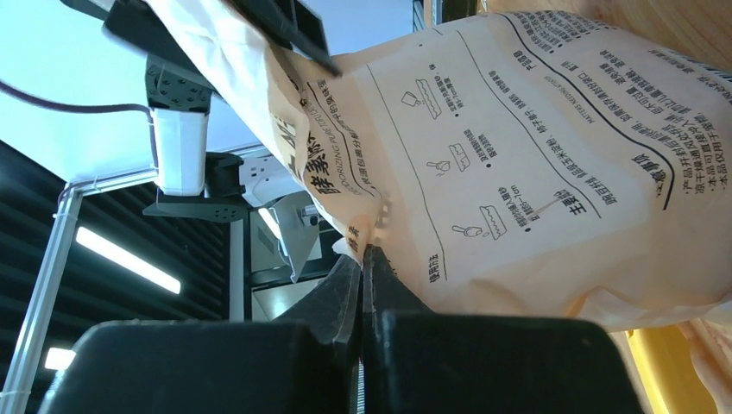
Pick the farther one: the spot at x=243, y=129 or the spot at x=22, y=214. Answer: The spot at x=22, y=214.
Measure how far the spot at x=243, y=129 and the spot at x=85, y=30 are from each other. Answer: 33.5 centimeters.
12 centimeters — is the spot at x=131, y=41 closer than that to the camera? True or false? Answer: False.
